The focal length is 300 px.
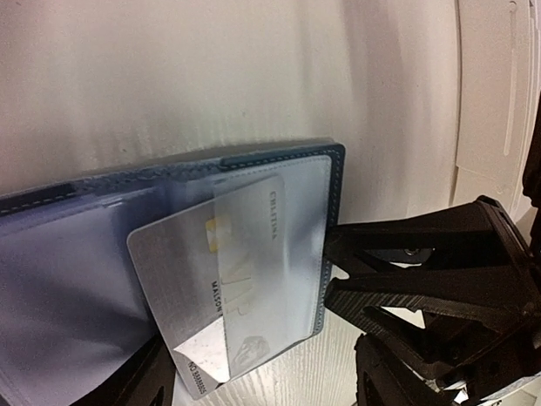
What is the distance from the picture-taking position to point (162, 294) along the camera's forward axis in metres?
0.08

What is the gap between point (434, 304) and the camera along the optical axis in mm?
91

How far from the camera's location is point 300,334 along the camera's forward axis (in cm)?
14.4

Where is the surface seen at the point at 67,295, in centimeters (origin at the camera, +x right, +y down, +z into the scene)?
(-5.9, 2.7, 7.0)

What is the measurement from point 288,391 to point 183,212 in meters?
0.16

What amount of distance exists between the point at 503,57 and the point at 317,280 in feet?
0.69

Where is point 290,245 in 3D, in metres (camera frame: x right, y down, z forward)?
(0.008, 0.016, 0.113)

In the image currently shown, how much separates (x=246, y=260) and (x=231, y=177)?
0.099ft

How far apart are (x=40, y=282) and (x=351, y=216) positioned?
0.14 m

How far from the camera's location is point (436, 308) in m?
0.09

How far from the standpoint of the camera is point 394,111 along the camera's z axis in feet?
0.47

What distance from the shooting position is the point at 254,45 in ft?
0.28

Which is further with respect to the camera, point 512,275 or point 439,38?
point 439,38

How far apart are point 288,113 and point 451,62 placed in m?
0.17

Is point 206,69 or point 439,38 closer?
point 206,69

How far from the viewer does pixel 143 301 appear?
8.3cm

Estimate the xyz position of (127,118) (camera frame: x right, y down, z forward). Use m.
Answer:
(-0.038, -0.022, 0.070)

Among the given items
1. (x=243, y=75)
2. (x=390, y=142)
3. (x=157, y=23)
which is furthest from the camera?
(x=390, y=142)

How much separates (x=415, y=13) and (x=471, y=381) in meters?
0.20

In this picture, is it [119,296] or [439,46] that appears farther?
[439,46]

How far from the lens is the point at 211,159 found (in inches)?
3.50

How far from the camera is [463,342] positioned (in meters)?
0.10

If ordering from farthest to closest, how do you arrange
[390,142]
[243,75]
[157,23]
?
[390,142]
[243,75]
[157,23]
